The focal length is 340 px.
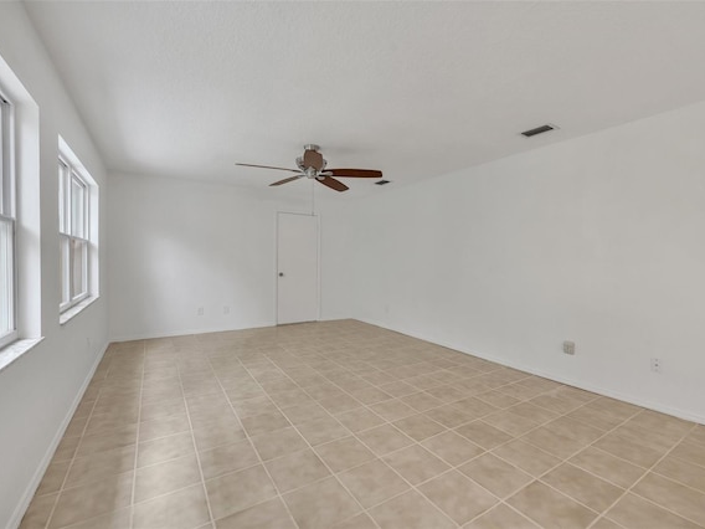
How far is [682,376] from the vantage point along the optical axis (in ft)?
8.45

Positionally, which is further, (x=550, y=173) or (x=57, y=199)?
(x=550, y=173)

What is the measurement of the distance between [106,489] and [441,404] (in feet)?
7.53

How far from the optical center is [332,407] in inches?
109

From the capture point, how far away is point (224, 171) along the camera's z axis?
472 centimetres

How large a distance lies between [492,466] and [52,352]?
2.80 meters

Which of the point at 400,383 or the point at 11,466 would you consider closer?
the point at 11,466

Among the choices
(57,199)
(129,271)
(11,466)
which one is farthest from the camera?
(129,271)

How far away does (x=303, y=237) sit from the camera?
638 centimetres

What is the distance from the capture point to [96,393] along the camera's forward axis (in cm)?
305

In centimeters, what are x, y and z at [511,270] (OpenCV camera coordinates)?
(185, 7, 383)

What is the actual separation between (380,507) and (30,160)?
258 centimetres

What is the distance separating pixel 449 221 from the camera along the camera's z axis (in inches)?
183

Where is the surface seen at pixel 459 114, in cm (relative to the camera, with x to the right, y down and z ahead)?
(90, -125, 279)

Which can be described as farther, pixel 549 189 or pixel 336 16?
pixel 549 189

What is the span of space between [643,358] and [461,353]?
76.2 inches

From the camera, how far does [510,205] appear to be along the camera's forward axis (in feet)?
12.6

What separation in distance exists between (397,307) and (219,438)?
378cm

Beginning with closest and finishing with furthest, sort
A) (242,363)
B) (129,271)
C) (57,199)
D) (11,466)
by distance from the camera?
(11,466)
(57,199)
(242,363)
(129,271)

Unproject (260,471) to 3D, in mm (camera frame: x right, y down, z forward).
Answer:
(-527, 1185, 1943)

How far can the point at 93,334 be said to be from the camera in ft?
12.0

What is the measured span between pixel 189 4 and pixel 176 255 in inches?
165

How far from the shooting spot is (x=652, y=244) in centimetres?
274
